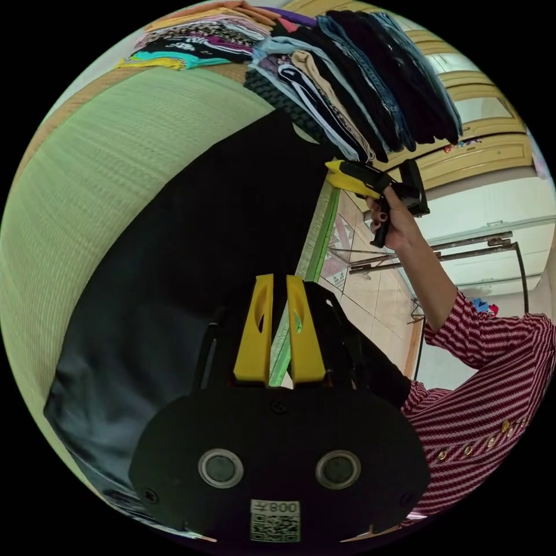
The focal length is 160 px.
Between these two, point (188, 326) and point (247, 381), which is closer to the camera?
point (247, 381)

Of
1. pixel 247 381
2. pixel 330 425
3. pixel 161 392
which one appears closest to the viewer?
pixel 330 425

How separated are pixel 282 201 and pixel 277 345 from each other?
0.190m

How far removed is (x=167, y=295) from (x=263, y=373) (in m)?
0.120

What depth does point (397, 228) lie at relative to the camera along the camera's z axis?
209mm

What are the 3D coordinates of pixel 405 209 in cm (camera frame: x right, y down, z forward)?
(19.3, -11.5, 19.2)

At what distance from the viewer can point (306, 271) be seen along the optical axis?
0.742 ft

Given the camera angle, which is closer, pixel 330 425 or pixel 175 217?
pixel 330 425

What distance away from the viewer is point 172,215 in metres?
0.135

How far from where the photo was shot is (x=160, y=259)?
5.01 inches

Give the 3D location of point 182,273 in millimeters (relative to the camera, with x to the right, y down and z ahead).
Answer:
(-92, -11, 138)

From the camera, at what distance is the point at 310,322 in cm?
8.6

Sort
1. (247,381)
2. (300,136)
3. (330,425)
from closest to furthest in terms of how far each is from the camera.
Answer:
(330,425) → (247,381) → (300,136)

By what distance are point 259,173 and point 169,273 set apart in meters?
0.174

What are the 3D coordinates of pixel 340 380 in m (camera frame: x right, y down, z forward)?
(0.025, 0.040, 0.060)

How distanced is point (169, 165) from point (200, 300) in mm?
172

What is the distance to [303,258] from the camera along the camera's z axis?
226mm

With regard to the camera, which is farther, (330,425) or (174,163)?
(174,163)

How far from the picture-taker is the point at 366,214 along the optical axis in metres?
1.536

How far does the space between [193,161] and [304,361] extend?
0.236 metres

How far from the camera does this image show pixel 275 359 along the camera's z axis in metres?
0.186

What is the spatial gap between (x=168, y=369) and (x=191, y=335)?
4.2 centimetres

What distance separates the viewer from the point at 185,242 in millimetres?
141
